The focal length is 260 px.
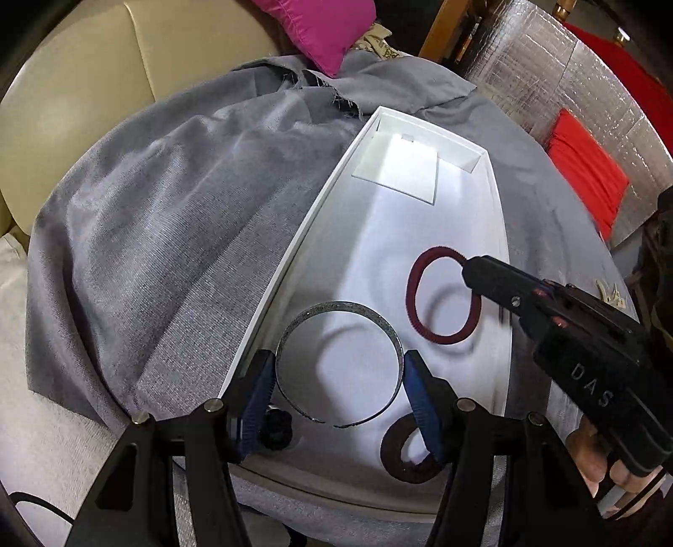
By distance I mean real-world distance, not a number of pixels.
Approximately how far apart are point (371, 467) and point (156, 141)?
330mm

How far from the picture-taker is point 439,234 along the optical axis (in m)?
0.20

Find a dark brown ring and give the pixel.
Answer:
(396, 459)

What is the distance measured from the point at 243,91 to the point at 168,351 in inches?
12.62

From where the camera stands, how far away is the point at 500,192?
0.29 m

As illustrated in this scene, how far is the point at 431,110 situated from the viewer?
384 millimetres

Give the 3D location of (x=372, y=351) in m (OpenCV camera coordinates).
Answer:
(0.021, 0.037, 0.147)

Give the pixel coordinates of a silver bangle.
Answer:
(295, 333)

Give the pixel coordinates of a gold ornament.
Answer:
(610, 293)

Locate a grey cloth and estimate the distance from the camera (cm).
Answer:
(168, 219), 15.5 cm

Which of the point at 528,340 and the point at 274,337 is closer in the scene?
the point at 274,337

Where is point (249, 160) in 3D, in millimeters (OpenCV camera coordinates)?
(-75, -111, 195)

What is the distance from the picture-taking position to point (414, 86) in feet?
1.17

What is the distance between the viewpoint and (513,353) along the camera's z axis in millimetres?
168

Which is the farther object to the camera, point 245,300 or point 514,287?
point 245,300

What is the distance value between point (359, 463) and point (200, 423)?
0.300 feet

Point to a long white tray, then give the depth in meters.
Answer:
[311, 219], 0.146 meters

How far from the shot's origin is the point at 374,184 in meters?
0.22

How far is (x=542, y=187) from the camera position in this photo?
0.40 meters

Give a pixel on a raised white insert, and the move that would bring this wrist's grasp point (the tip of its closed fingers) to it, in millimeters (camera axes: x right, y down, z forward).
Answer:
[400, 168], offset (64, -153, 100)

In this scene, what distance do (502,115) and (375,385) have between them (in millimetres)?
658

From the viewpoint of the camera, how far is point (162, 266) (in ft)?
0.47

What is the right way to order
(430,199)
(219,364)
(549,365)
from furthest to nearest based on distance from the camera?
(430,199), (219,364), (549,365)
